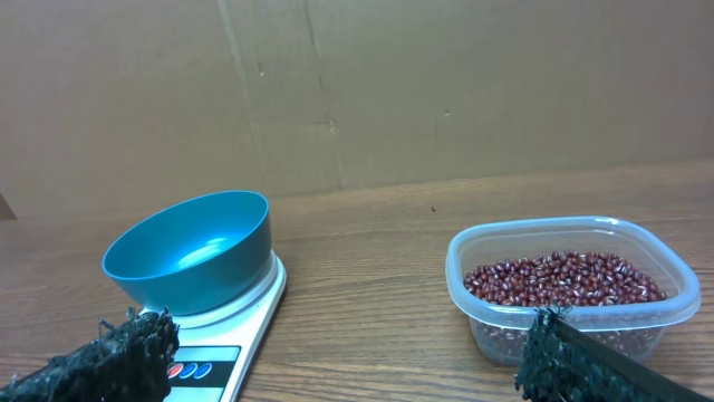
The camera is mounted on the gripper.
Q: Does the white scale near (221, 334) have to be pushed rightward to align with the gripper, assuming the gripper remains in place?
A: Yes
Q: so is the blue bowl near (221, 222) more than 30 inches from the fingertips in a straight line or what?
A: No
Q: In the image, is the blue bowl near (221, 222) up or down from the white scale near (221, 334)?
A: up
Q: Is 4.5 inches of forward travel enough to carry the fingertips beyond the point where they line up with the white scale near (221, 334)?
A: No
